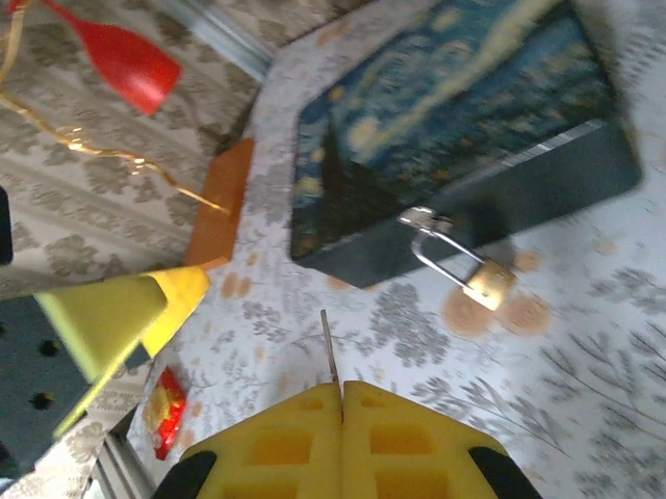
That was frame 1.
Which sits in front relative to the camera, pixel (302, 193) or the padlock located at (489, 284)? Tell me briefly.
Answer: The padlock located at (489, 284), it seems.
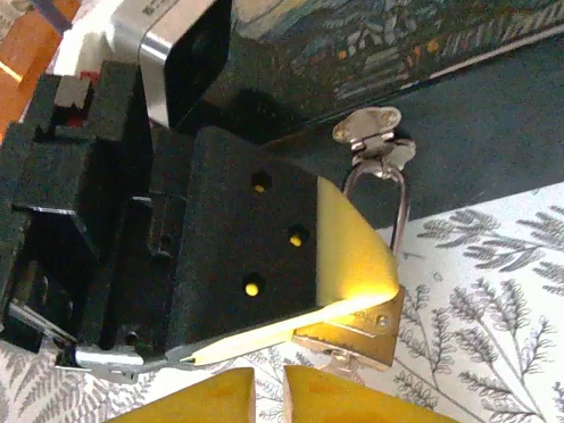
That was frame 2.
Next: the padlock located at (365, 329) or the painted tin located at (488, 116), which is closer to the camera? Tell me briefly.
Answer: The padlock sits closer.
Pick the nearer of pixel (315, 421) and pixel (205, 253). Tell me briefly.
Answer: Pixel (315, 421) is closest.
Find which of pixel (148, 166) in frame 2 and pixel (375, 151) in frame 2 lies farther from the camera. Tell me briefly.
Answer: I think pixel (375, 151) in frame 2.
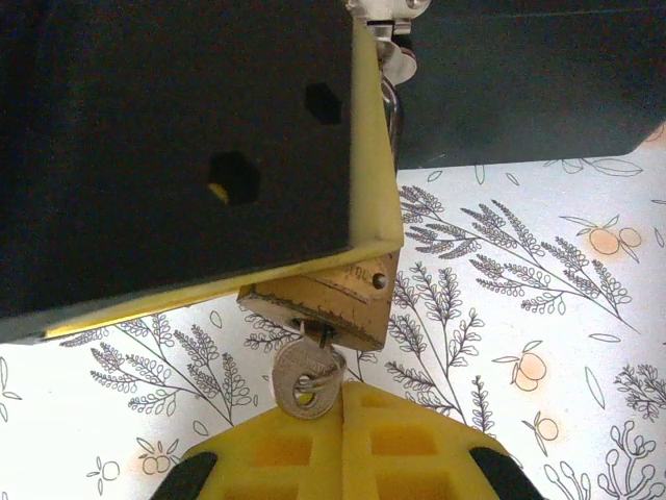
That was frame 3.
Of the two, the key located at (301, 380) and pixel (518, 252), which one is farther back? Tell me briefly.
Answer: That would be pixel (518, 252).
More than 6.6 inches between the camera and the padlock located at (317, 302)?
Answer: No
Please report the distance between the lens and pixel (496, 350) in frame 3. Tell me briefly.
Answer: The camera is 6 inches from pixel (496, 350) in frame 3.
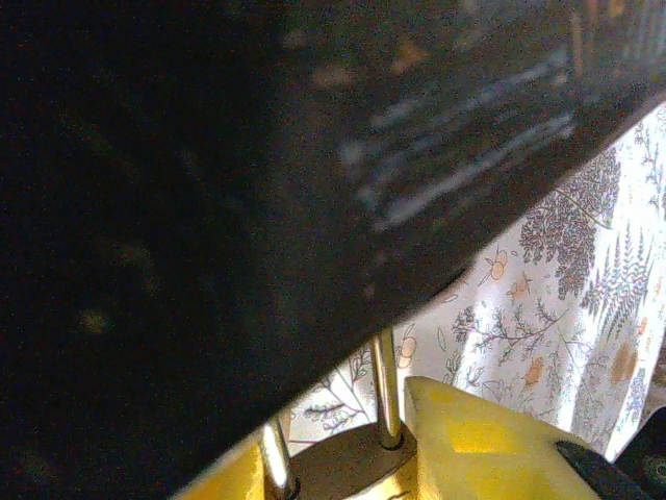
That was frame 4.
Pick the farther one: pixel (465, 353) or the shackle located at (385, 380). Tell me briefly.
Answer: Pixel (465, 353) sits farther back.
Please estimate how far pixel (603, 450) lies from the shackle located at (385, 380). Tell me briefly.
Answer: Just about 16 inches.
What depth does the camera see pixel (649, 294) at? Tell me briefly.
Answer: Depth: 15 inches.
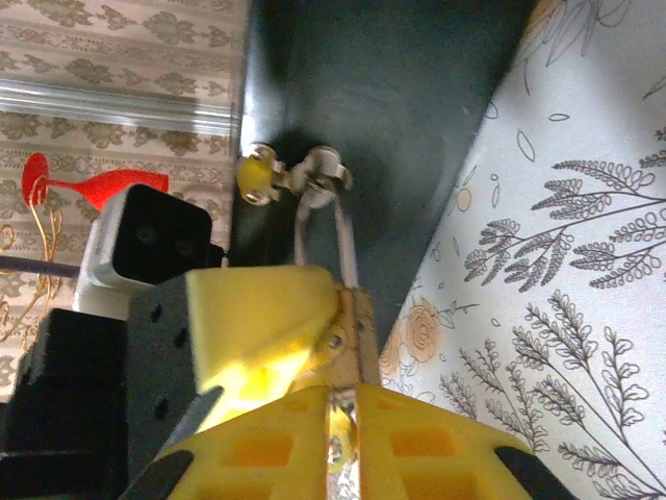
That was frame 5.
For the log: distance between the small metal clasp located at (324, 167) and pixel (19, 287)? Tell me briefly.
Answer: That's roughly 30 inches.
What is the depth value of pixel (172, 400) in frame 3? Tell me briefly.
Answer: Roughly 5 inches.
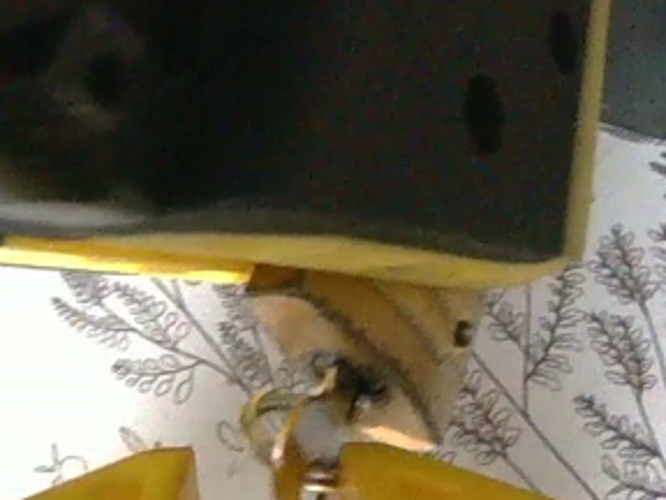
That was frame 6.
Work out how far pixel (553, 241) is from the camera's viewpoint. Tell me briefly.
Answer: 3 inches or so.
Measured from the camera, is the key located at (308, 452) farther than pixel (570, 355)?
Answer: No
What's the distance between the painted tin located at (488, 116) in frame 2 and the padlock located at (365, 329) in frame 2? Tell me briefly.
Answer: Somewhere around 3 inches.
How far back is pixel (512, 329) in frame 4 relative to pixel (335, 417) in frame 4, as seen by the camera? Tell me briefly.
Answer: Roughly 3 inches.
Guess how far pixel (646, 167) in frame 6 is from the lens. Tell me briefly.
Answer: Somewhere near 8 inches.
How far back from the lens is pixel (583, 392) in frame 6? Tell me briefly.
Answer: Roughly 7 inches from the viewpoint.
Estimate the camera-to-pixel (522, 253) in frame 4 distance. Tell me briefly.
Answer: 8 inches.
